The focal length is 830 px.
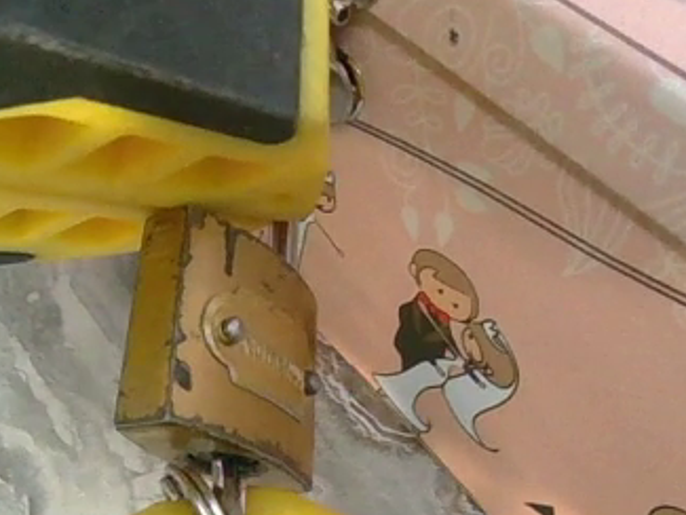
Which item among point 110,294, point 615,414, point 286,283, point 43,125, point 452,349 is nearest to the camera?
point 43,125

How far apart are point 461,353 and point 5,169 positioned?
0.289 ft

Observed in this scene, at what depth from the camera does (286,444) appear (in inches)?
3.44

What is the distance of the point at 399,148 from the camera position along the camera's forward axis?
129 millimetres

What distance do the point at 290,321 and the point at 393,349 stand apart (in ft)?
0.21

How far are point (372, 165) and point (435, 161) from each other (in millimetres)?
15

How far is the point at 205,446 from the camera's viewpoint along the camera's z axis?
0.266 ft

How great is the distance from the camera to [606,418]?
0.396 ft

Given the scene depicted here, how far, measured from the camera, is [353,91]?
12.8 centimetres

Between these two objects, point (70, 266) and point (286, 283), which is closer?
point (286, 283)

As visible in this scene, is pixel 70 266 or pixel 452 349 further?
pixel 70 266

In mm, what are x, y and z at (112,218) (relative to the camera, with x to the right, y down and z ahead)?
(-24, -4, 85)

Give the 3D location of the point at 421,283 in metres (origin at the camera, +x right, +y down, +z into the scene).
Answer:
(0.012, 0.004, 0.139)

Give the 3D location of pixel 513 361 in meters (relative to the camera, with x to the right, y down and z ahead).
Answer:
(0.025, 0.016, 0.130)

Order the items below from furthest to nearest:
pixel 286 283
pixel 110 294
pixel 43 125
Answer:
pixel 110 294, pixel 286 283, pixel 43 125

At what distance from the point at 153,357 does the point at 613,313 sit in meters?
0.06

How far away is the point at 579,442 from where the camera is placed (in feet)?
0.41

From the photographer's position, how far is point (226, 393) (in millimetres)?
82

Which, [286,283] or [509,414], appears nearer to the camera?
[286,283]

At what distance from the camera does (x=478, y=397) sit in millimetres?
140

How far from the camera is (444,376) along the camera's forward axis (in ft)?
0.47

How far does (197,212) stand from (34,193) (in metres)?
0.02

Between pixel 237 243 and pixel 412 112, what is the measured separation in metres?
0.05
